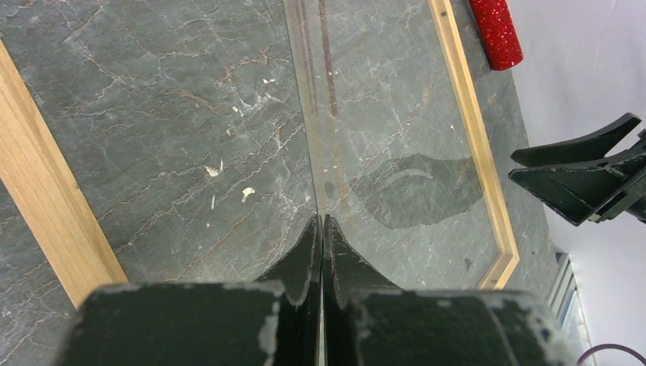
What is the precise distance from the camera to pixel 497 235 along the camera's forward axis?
42.5 cm

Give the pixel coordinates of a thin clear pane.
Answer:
[311, 114]

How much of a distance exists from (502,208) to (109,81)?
16.84 inches

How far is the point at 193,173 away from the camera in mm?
183

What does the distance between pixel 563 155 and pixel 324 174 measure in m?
0.309

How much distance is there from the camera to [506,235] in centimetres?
42.4

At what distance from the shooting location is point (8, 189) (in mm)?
132

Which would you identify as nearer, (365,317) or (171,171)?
(365,317)

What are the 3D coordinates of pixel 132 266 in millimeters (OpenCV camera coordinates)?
(-95, 40, 160)

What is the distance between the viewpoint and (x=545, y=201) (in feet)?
1.133

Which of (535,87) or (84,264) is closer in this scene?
(84,264)

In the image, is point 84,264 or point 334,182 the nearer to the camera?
point 84,264

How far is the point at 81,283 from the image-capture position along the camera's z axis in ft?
0.475

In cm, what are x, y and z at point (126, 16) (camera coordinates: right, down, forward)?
(-10.4, -8.6, 16.8)

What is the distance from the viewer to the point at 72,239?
0.145 m

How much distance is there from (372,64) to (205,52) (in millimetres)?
154

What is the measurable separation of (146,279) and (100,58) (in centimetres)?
11.1

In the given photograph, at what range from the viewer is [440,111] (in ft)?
1.195
